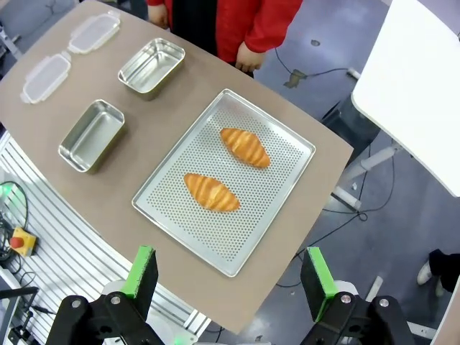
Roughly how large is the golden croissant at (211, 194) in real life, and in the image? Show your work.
Real span: about 13.1 cm
Opposite edges: (189, 173), (229, 211)
Apparent span = sqrt((229 - 189)^2 + (211 - 173)^2) = 55 px
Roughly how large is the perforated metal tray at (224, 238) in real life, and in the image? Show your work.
Real span: about 40.8 cm
Opposite edges: (180, 242), (269, 115)
Apparent span = sqrt((269 - 180)^2 + (242 - 115)^2) = 155 px
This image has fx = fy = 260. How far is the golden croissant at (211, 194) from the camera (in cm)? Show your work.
Distance from the camera = focal length * real span / apparent span = 260 * 13.1 / 55 = 61.9 cm
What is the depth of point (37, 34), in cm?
167.1
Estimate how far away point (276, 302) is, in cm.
142.2
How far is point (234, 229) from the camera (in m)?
0.62
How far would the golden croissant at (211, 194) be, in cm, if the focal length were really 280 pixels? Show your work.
Distance from the camera = focal length * real span / apparent span = 280 * 13.1 / 55 = 66.7 cm
